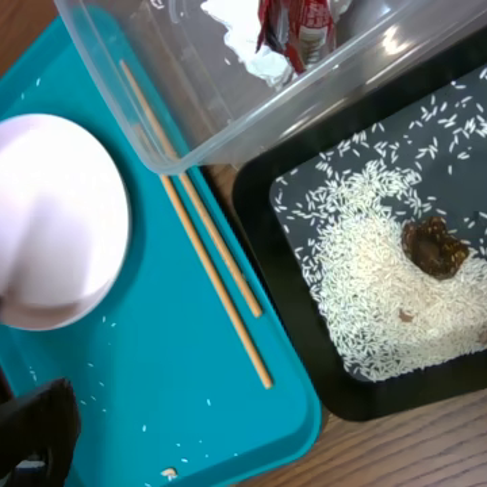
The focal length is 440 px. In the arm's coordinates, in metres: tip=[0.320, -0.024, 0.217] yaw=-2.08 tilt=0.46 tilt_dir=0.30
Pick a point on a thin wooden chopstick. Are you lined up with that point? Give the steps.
Thin wooden chopstick: pixel (237, 275)
Going straight down, the gripper lands at: (397, 258)
Gap right in the image ≈ -0.120 m
Gap up in the image ≈ -0.020 m
Image right, in the arm's axes = (cos(yaw), sin(yaw)) = (cos(-2.08), sin(-2.08)) = (-0.487, -0.873)
Image up, in the arm's axes = (-sin(yaw), cos(yaw)) = (0.873, -0.487)
Move = gap right * image right + gap up * image up = -0.120 * (-0.487, -0.873) + (-0.020) * (0.873, -0.487) = (0.041, 0.114) m
New position = tip + move = (0.320, -0.024) + (0.041, 0.114) = (0.361, 0.090) m
Length of the move = sqrt(0.041^2 + 0.114^2) = 0.121 m
Lined up (within 0.02 m)? 0.121 >= 0.02, so no
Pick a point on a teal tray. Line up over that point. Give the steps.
Teal tray: pixel (179, 411)
Going straight down, the gripper lands at: (397, 258)
Gap right in the image ≈ -0.180 m
Gap up in the image ≈ -0.147 m
Image right, in the arm's axes = (cos(yaw), sin(yaw)) = (cos(-2.08), sin(-2.08)) = (-0.487, -0.873)
Image up, in the arm's axes = (-sin(yaw), cos(yaw)) = (0.873, -0.487)
Move = gap right * image right + gap up * image up = -0.180 * (-0.487, -0.873) + (-0.147) * (0.873, -0.487) = (-0.041, 0.229) m
New position = tip + move = (0.320, -0.024) + (-0.041, 0.229) = (0.279, 0.205) m
Length of the move = sqrt((-0.041)^2 + 0.229^2) = 0.233 m
Lined up already (within 0.02 m)? 0.233 >= 0.02, so no
